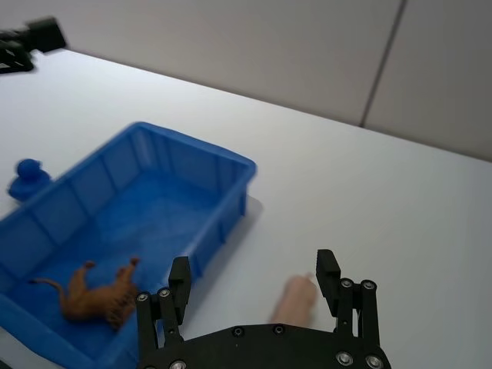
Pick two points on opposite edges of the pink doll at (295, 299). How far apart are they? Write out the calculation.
True span ≈ 2.8 cm
Opposite edges: (282, 296), (313, 304)
Span in pixels = √((313 - 282)² + (304 - 296)²) = 32 px
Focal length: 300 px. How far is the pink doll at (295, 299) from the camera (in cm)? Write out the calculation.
Depth = focal length × true span / span in pixels = 300 × 2.8 / 32 = 26.2 cm
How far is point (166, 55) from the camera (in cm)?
61.6
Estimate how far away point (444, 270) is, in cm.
32.5
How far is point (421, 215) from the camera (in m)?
0.38
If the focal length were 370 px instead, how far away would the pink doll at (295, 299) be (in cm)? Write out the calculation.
Depth = focal length × true span / span in pixels = 370 × 2.8 / 32 = 32.4 cm
